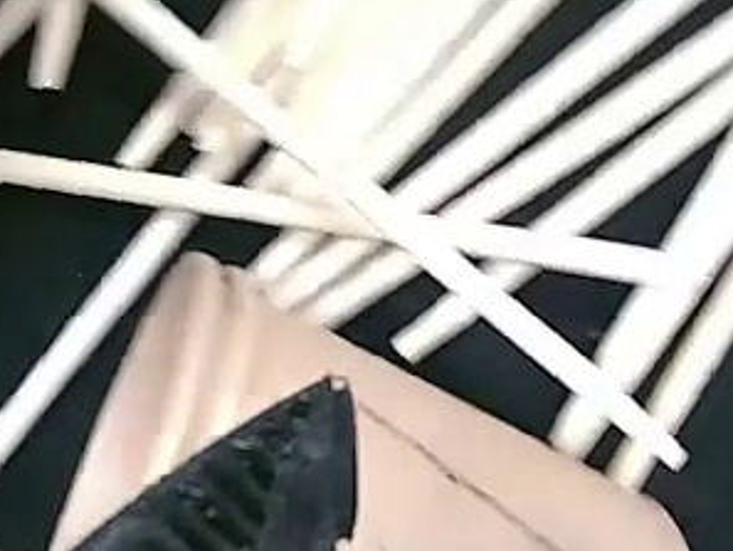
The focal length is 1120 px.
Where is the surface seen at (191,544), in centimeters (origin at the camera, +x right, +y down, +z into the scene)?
(-1.6, 2.5, 10.5)

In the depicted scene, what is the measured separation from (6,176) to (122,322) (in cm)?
3.3

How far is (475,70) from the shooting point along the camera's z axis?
203 mm

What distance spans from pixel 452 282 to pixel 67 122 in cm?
7.6

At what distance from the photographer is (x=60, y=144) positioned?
0.203m

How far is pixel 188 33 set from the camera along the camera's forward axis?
7.84 inches

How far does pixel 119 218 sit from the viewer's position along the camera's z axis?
0.675ft

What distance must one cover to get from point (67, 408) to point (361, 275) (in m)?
0.060

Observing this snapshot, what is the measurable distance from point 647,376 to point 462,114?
6.3 cm

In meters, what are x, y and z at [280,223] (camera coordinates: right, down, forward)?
(-0.016, -0.010, 0.207)

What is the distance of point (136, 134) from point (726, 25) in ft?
0.359

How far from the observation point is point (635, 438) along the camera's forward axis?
217 mm

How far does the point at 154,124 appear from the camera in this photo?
0.665 ft

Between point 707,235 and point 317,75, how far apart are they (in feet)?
0.262

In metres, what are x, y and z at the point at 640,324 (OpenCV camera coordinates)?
(0.053, 0.010, 0.214)

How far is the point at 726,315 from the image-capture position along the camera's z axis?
0.704 feet

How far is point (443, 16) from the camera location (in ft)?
0.651

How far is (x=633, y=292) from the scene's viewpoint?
213 millimetres
